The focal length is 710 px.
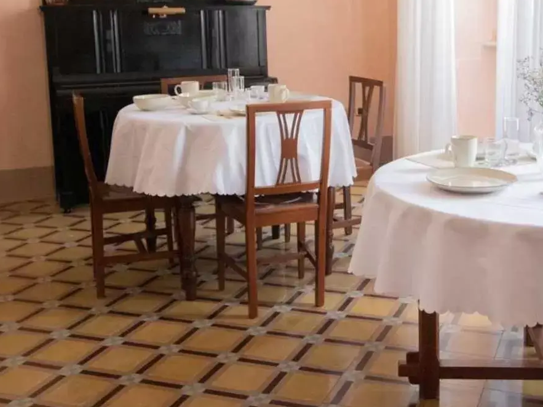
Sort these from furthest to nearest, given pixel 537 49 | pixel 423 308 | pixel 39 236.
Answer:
pixel 39 236 → pixel 537 49 → pixel 423 308

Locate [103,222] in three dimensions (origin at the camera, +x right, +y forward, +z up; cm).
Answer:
(-109, 497, -11)

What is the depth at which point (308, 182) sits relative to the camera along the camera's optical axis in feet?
11.3

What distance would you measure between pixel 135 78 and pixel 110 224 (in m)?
1.10

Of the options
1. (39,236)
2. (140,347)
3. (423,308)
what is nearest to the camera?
(423,308)

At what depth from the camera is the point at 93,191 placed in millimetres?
3706

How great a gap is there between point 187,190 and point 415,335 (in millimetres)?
1234

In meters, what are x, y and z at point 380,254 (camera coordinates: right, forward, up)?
(0.33, 2.12, -0.15)

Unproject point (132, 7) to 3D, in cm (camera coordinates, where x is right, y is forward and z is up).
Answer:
(-101, 534, 145)

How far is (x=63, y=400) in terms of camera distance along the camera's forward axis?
286 cm

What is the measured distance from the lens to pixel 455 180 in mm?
2172

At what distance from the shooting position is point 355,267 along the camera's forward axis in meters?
2.28

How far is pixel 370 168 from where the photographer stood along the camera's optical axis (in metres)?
4.18

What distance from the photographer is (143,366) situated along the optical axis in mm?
3067

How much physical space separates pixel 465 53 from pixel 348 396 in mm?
4077

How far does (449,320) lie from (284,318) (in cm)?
77

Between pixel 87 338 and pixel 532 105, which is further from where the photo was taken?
pixel 532 105

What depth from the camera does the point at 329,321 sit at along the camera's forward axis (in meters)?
3.34

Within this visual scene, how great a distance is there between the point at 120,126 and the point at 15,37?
2358 mm

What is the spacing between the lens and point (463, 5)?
5.88 meters

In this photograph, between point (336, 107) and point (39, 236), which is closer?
point (336, 107)

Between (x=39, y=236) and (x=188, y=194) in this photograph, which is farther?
(x=39, y=236)

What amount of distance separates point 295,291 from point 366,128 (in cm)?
137
